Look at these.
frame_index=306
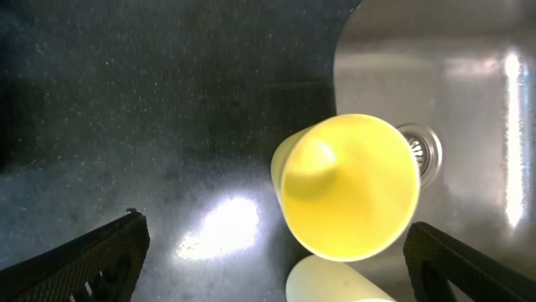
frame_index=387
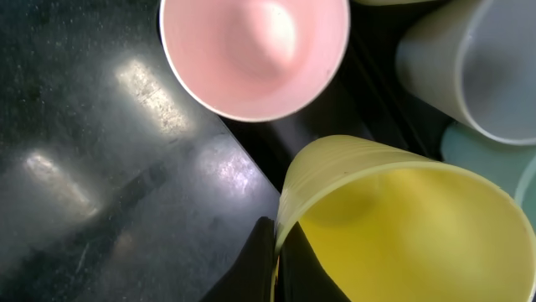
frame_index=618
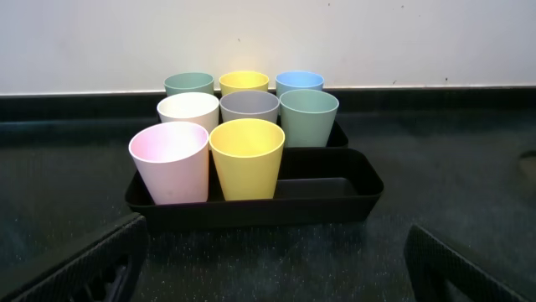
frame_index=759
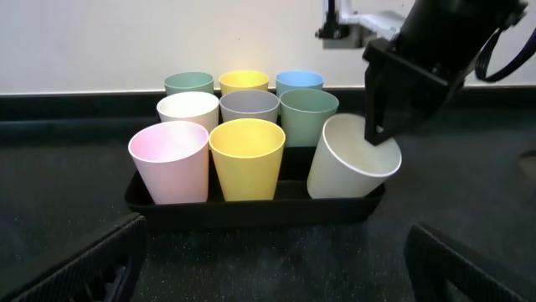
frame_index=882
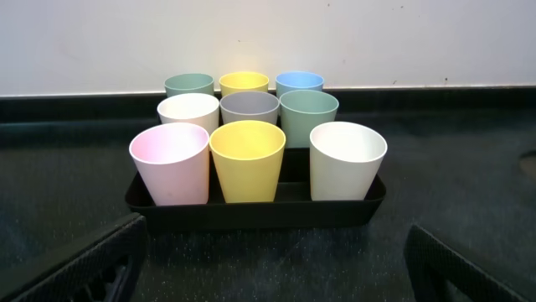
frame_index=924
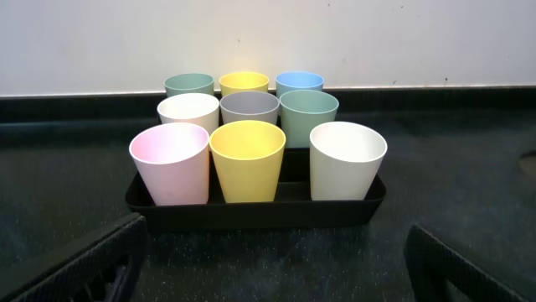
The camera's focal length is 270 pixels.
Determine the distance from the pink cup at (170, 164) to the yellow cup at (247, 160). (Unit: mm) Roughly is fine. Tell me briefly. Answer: Approximately 68 millimeters.
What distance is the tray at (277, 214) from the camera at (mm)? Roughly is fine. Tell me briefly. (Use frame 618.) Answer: Approximately 274 millimeters.
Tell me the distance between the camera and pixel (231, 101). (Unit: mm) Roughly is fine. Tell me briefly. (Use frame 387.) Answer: Looks like 124 millimeters.
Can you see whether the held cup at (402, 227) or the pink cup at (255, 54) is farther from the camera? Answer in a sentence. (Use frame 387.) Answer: I think the pink cup.
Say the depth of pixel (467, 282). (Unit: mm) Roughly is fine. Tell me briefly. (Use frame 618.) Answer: 68 millimeters.
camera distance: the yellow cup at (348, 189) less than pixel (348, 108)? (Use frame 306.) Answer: yep
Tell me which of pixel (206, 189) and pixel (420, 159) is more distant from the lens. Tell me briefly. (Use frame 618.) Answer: Probably pixel (420, 159).
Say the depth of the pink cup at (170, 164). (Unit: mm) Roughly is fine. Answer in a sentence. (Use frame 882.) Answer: That's 237 millimeters.
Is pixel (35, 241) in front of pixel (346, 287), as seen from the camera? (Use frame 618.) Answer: nope
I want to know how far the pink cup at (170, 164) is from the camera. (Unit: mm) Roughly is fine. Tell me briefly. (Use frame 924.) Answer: Roughly 237 millimeters from the viewpoint.
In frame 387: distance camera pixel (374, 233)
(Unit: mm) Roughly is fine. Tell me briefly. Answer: About 143 millimeters from the camera.
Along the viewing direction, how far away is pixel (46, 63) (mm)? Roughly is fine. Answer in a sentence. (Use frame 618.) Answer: It's about 440 millimeters away.
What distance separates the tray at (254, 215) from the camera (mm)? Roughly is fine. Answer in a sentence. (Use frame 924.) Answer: The depth is 273 millimeters.
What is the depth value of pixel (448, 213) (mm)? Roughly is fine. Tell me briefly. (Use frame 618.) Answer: Roughly 308 millimeters.
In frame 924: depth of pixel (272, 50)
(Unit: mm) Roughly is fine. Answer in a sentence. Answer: That's 449 millimeters.
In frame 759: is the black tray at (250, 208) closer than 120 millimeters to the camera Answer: nope
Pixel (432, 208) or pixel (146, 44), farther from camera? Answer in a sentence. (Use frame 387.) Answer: Pixel (146, 44) is the more distant one.
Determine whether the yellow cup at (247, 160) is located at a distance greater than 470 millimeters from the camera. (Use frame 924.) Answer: nope
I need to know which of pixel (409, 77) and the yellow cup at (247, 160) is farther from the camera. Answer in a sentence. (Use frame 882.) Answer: Pixel (409, 77) is the more distant one.
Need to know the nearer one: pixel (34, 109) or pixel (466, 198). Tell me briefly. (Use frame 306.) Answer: Pixel (34, 109), by the look of it.
